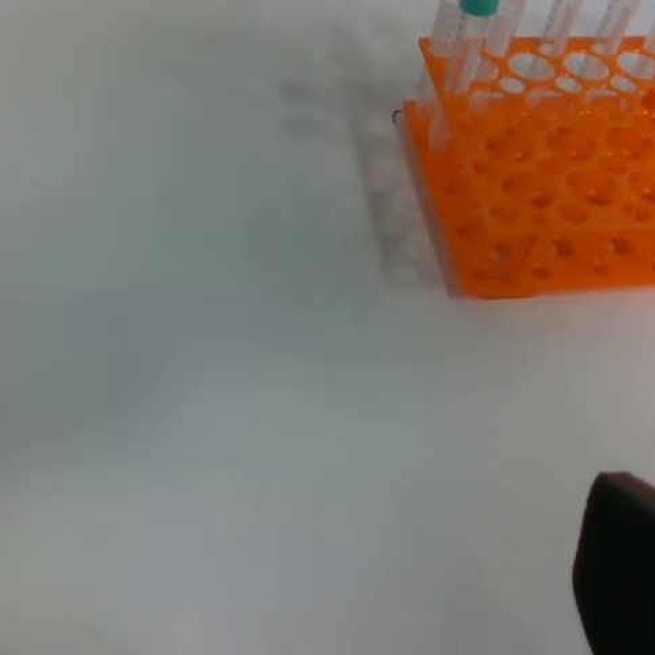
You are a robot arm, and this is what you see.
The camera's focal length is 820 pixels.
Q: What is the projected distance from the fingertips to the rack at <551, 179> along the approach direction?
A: ~37.5 cm
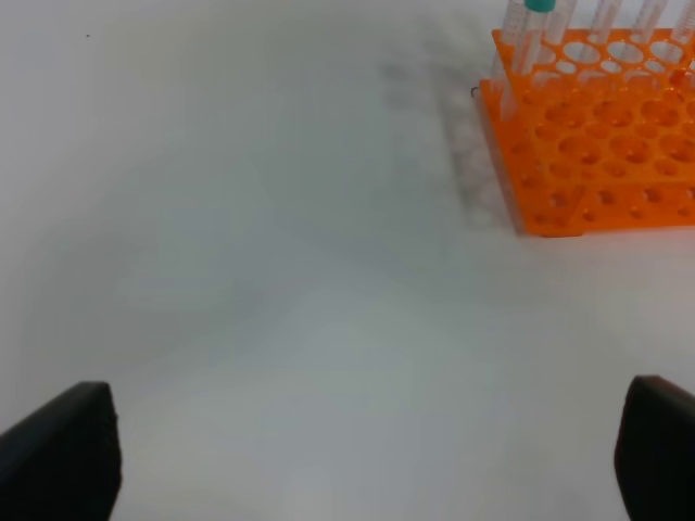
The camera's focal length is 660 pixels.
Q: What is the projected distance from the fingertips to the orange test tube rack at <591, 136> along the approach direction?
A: ~39.0 cm
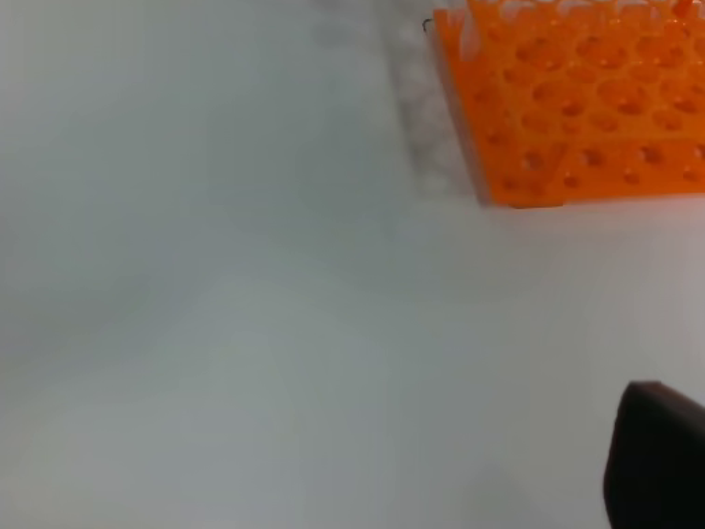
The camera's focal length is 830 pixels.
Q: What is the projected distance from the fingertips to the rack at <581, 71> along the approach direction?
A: ~39.2 cm
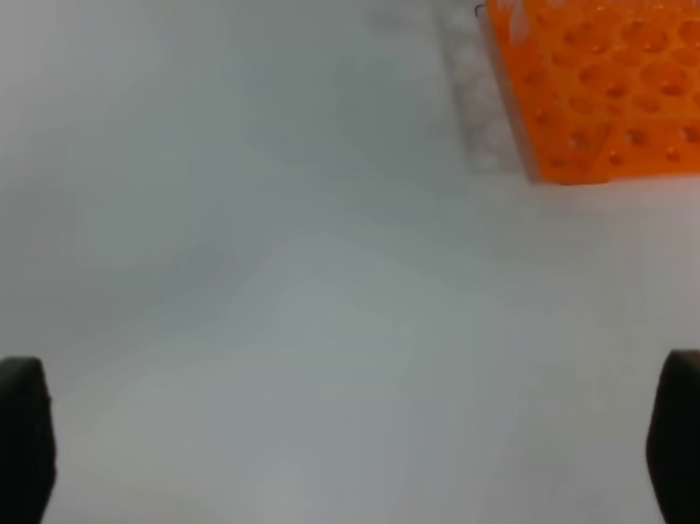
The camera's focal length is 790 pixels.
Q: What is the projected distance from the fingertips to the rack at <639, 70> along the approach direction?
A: ~37.9 cm
